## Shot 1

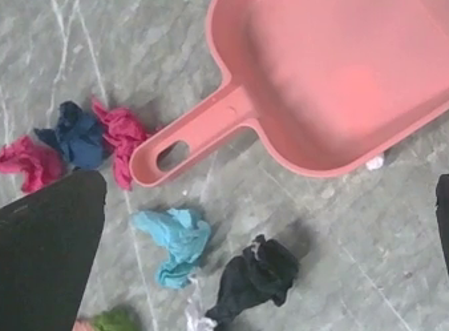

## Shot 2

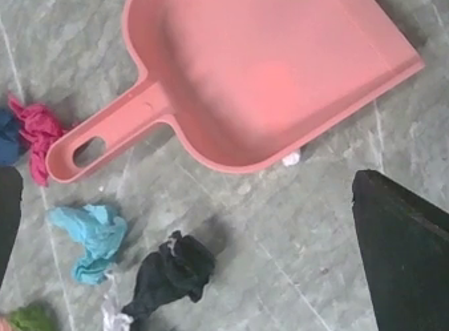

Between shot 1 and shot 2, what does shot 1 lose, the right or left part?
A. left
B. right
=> B
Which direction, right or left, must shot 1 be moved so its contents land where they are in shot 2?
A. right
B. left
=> B
